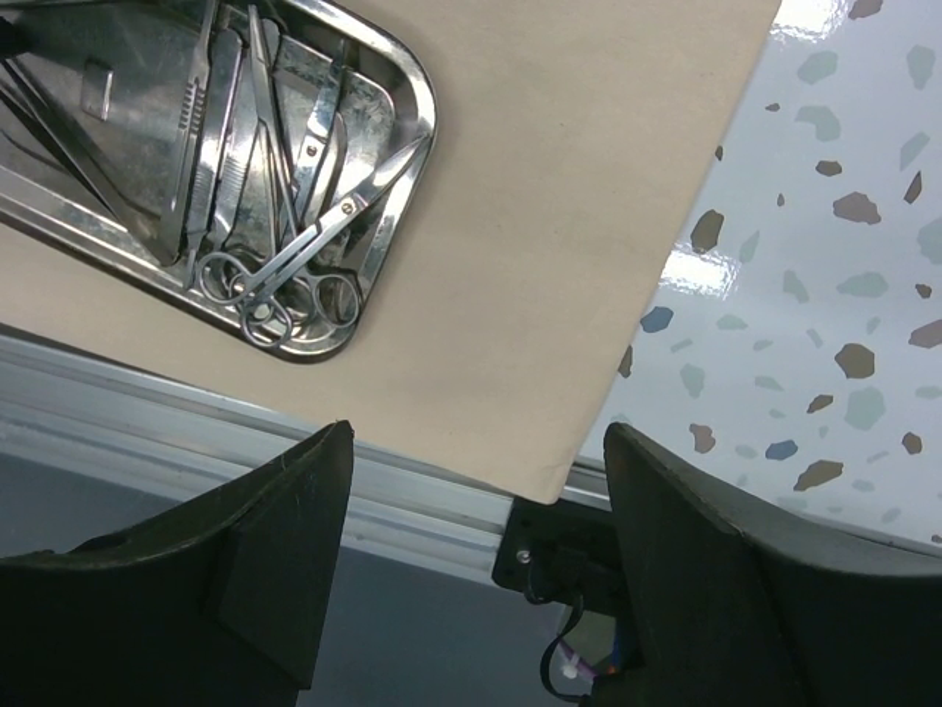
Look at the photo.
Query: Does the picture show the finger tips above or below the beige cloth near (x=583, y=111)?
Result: Below
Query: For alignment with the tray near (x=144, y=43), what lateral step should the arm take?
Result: Left by 147 millimeters
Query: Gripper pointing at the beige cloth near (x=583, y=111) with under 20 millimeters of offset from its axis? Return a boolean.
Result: False
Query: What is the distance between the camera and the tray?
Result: 251 millimeters
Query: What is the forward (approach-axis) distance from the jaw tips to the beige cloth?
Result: 154 millimeters
